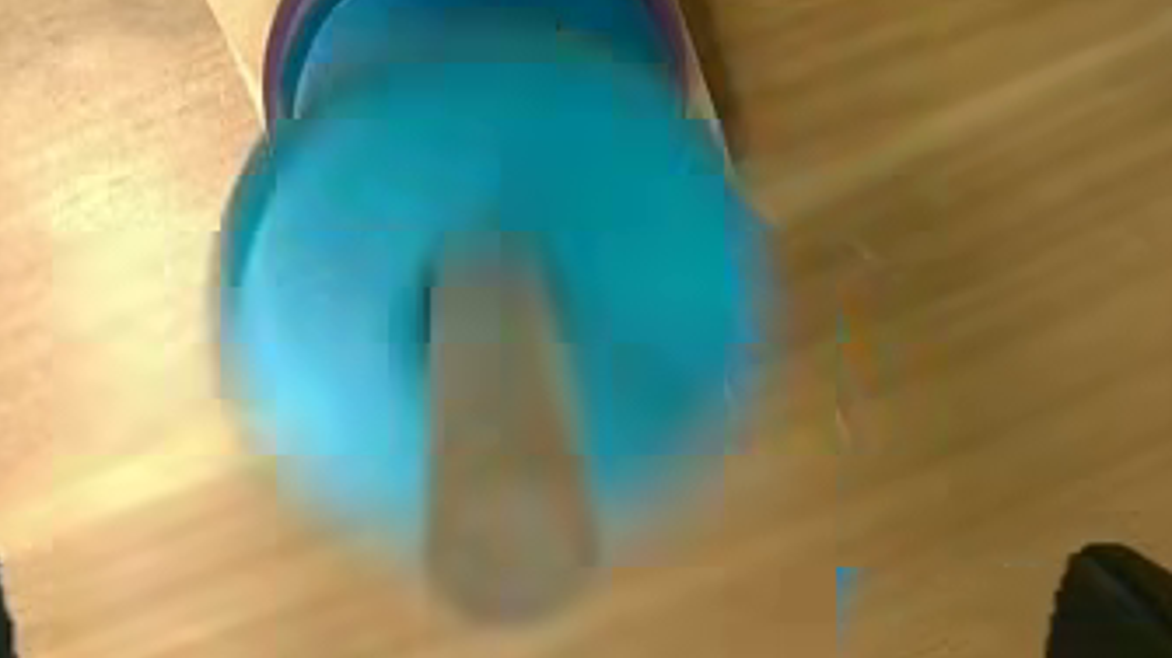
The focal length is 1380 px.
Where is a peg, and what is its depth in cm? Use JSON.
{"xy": [512, 474], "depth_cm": 10.8}
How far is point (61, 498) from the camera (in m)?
0.31
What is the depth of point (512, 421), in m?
0.12
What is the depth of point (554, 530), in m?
0.10
